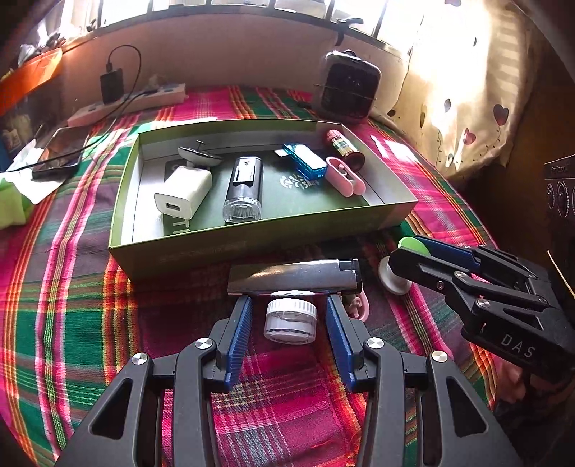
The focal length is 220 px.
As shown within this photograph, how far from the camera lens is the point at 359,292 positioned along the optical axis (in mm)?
118

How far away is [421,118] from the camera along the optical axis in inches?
18.41

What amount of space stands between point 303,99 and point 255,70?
140 millimetres

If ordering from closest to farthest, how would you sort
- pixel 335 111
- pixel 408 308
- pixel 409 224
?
1. pixel 408 308
2. pixel 409 224
3. pixel 335 111

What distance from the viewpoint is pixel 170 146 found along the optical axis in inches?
7.57

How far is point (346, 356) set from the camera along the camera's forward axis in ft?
0.247

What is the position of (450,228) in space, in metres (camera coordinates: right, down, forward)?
(0.215, -0.021, 0.234)

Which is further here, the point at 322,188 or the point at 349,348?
the point at 322,188

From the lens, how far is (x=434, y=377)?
5.3cm

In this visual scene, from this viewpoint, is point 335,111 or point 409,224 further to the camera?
point 335,111

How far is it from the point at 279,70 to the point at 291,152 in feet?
1.233

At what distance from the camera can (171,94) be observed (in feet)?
0.957

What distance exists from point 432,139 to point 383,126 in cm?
16.4

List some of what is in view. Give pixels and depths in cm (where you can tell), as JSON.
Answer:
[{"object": "phone", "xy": [60, 154]}, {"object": "pink clip", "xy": [359, 305], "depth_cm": 12.7}, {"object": "pink case", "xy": [344, 176], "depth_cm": 20.3}, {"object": "red bottle", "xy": [343, 147], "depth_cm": 22.2}, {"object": "shallow green box", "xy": [251, 240], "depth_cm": 13.3}, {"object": "white charger", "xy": [183, 194], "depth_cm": 14.3}]

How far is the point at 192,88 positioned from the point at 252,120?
1.096 ft

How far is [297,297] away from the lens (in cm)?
11.8

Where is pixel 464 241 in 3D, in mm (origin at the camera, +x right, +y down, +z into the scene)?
(236, -3, 225)

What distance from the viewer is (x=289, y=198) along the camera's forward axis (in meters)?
0.193
